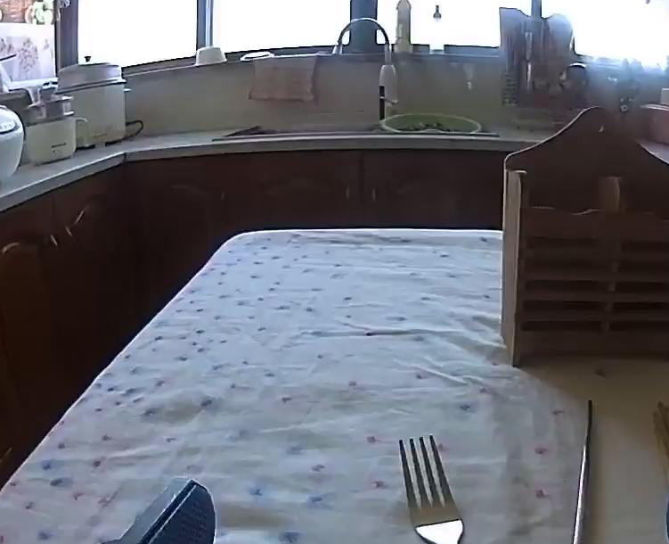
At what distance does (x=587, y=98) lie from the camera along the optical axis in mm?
1622

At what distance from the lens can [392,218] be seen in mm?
1462

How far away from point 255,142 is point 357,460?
1263 millimetres

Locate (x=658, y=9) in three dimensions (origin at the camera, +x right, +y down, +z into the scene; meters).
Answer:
(1.069, -0.956, 1.518)

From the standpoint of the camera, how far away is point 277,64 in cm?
188.9

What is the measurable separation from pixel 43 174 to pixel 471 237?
43.93 inches

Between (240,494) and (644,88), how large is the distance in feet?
6.37

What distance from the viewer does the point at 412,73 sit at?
1823 mm

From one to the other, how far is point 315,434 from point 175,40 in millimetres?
2183

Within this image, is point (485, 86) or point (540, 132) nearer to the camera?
point (540, 132)

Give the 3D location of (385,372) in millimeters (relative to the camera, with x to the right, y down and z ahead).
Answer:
(34, 68, 371)

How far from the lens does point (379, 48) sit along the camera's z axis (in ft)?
6.07

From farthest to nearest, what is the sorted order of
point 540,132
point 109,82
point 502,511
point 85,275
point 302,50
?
point 302,50 → point 109,82 → point 540,132 → point 85,275 → point 502,511

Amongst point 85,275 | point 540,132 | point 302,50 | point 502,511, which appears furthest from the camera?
point 302,50

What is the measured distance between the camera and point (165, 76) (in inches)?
78.30

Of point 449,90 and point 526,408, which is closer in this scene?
point 526,408

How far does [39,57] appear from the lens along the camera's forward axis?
1.95 metres

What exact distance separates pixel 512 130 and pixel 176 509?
5.437ft

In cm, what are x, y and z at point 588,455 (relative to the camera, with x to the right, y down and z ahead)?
(13.7, 10.0, 26.5)

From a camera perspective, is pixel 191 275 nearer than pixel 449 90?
Yes

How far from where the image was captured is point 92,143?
68.25 inches

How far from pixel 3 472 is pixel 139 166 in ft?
2.97

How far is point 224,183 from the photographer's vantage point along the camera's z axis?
1495 mm
